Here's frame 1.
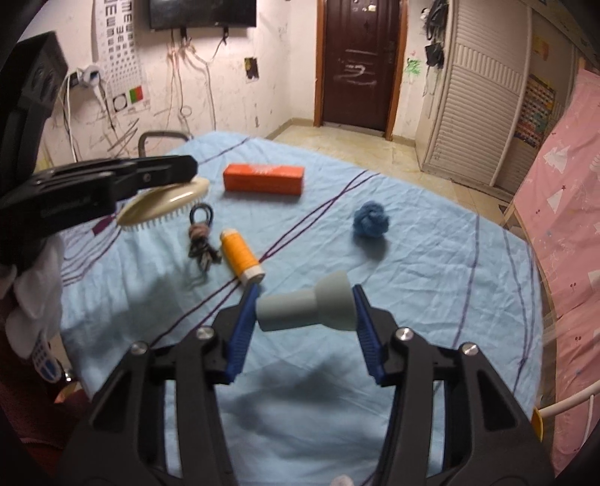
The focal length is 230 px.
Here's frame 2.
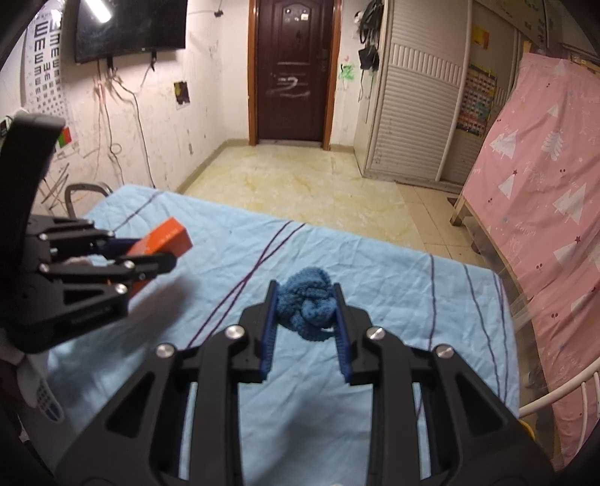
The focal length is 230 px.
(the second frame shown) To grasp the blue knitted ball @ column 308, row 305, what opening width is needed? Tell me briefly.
It's about 2.6 cm across.

